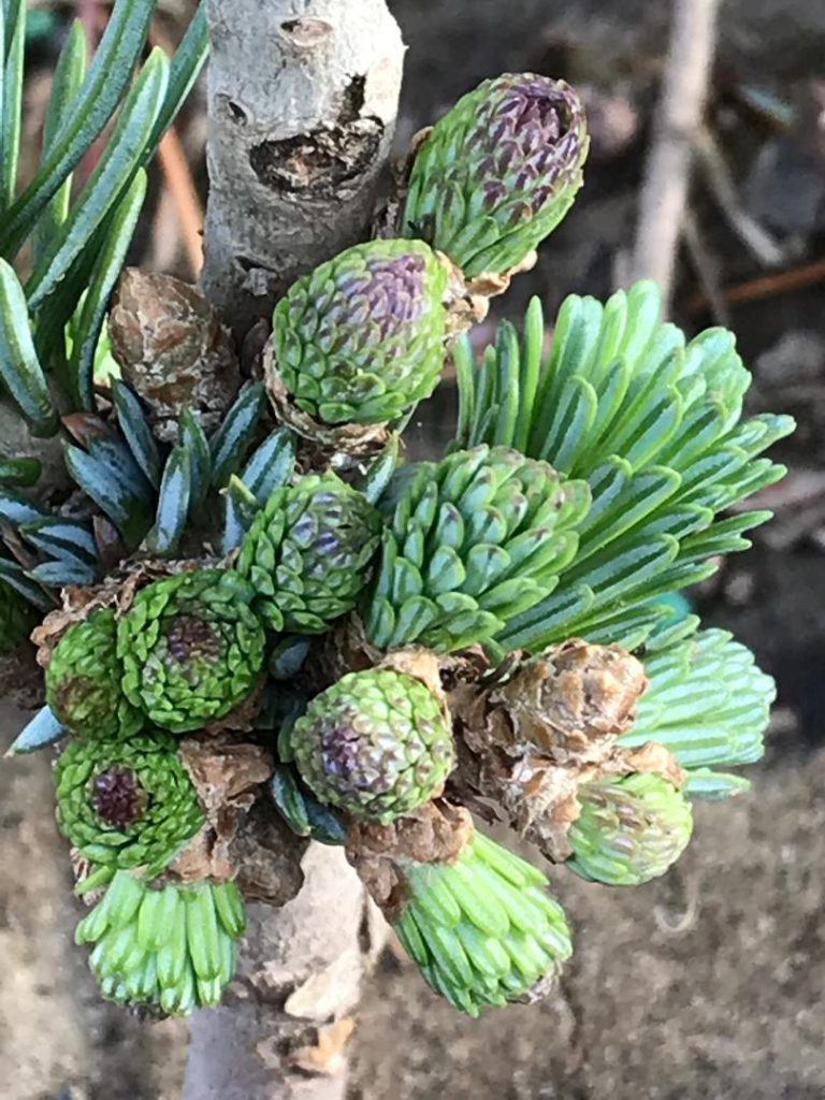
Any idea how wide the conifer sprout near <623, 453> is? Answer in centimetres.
2.5 centimetres

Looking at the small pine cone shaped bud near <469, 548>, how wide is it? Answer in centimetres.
1.3 centimetres

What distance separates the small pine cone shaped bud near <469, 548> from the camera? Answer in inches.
5.3 inches

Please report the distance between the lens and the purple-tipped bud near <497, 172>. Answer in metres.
0.132 metres

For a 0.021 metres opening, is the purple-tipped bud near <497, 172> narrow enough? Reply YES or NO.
YES

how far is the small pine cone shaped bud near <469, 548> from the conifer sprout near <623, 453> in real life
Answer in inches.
0.8 inches

